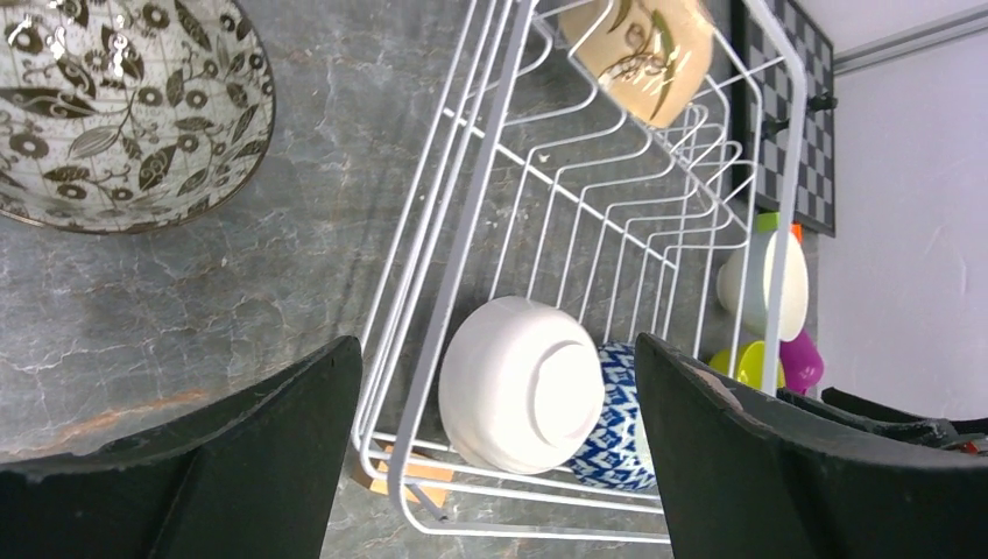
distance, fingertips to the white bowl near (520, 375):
5.0 inches
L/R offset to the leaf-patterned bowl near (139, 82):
Left 6.1 inches
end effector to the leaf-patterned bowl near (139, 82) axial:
4.9 inches
